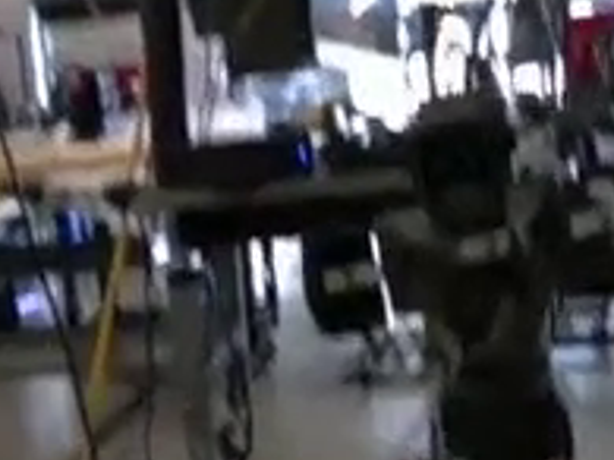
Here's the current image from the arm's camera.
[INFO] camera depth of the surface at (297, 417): 3582 millimetres
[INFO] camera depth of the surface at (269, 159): 1143 millimetres
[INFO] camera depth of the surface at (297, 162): 1144 millimetres
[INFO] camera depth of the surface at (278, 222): 1138 millimetres
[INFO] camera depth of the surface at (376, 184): 1118 millimetres
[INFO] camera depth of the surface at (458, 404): 740 millimetres
